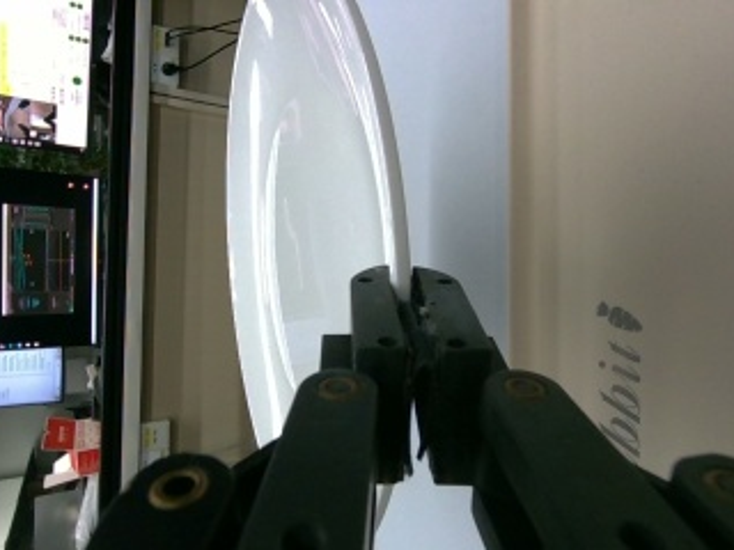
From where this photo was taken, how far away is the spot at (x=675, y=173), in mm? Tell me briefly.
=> 188 mm, roughly.
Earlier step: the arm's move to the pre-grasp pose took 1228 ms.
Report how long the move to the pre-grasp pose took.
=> The move to the pre-grasp pose took 1228 ms.
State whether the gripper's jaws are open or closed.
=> Closed, or nearly so
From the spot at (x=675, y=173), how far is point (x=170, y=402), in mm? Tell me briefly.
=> Roughly 1510 mm.
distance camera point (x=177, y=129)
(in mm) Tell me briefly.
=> Maybe 1487 mm.
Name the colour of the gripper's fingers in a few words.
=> Black
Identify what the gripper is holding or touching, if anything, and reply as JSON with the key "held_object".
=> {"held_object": "plate"}
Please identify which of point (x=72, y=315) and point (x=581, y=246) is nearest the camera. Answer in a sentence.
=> It's point (x=581, y=246).
